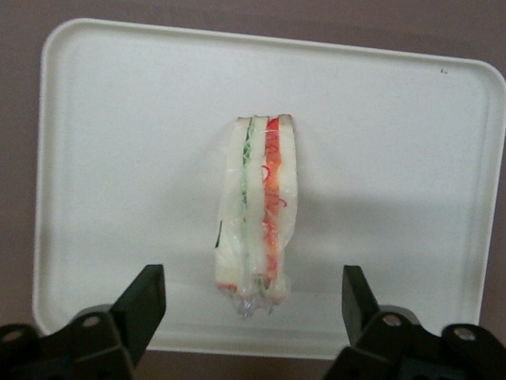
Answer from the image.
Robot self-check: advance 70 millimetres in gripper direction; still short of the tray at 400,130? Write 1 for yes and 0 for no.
1

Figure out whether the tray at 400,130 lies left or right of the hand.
right

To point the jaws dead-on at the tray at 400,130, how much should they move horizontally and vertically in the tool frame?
110 millimetres to the right / 52 millimetres up

